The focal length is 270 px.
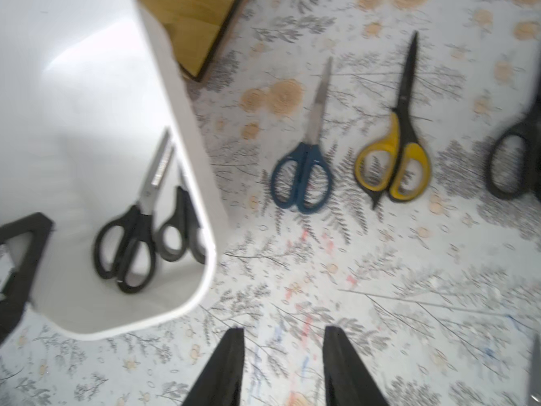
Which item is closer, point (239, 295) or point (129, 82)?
point (129, 82)

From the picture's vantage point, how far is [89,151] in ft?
0.895

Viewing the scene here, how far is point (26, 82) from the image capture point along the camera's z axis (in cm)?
24.8

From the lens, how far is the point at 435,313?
230 millimetres

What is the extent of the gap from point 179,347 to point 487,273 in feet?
1.015

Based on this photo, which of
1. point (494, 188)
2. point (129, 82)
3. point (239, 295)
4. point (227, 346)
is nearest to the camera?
point (227, 346)

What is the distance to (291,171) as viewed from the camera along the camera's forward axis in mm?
299

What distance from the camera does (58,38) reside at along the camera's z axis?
0.252m

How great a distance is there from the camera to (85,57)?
0.264m

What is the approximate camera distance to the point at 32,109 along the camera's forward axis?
25.2cm

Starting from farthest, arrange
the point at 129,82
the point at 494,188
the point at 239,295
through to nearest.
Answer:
the point at 239,295
the point at 129,82
the point at 494,188

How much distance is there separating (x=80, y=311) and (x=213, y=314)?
0.121m

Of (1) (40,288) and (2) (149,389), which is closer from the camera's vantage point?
(1) (40,288)

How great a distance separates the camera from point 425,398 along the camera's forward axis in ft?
0.737

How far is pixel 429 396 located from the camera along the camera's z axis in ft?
0.735

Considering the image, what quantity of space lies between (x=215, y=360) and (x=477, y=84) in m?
0.305

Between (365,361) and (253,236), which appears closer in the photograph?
(365,361)

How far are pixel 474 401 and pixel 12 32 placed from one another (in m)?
0.464

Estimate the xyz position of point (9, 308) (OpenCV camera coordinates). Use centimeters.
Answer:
(-17.1, 6.4, 19.1)

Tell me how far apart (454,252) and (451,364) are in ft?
0.276

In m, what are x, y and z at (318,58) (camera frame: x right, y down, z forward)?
(0.057, -0.159, 0.309)

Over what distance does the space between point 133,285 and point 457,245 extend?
0.945ft

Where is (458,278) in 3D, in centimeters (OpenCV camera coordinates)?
(16.1, 5.9, 22.7)
